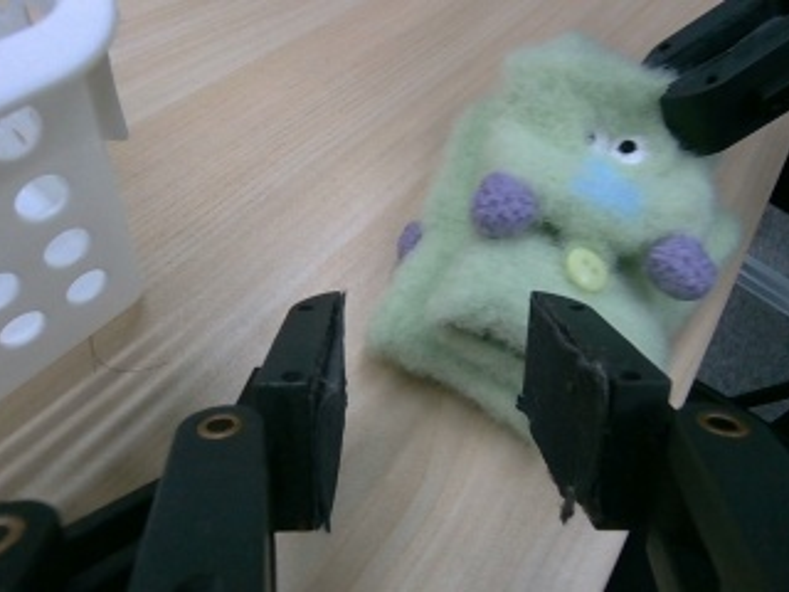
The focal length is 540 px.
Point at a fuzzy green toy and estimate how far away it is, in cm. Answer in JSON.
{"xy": [573, 213], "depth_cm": 12.1}
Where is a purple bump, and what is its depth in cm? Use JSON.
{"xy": [679, 265], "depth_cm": 12.5}
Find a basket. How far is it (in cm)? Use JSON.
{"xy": [3, 260], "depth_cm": 9.3}
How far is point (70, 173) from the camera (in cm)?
9.3
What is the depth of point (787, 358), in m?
1.148
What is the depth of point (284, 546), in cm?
12.0
